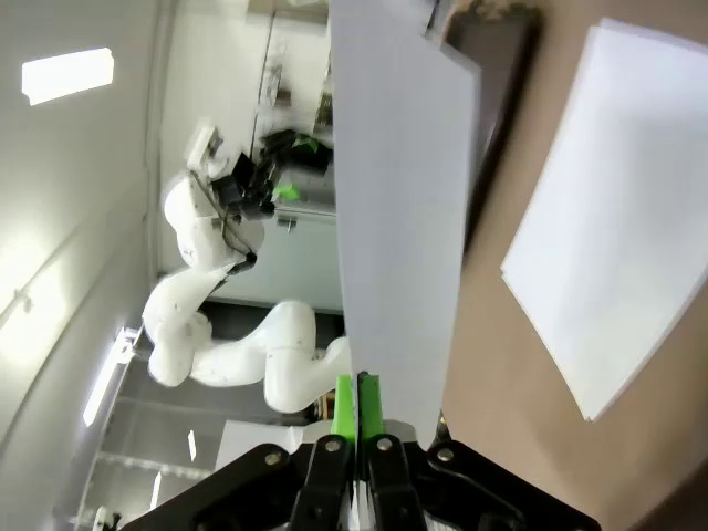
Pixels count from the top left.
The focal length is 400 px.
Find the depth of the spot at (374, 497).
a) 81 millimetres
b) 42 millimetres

a) 81 millimetres

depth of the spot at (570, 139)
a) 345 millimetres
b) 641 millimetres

a) 345 millimetres

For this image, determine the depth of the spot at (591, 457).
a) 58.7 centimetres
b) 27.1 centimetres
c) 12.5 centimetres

b) 27.1 centimetres

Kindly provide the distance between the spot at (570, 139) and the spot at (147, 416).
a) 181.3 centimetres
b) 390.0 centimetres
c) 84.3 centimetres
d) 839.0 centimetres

b) 390.0 centimetres

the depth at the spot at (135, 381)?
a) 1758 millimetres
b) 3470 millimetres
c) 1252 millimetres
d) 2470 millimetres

b) 3470 millimetres

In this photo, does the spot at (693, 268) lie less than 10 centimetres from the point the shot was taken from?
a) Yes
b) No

b) No

